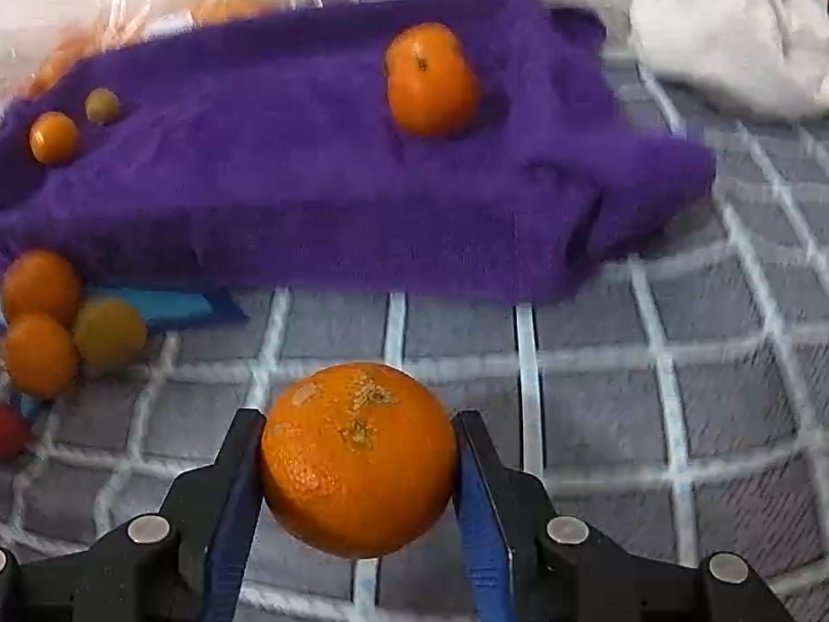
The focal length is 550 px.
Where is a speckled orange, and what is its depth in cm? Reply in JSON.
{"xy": [358, 460], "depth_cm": 9.5}
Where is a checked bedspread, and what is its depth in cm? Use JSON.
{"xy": [661, 393], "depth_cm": 14.3}
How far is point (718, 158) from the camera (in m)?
0.20
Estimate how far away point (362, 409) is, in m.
0.10
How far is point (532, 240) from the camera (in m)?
0.17
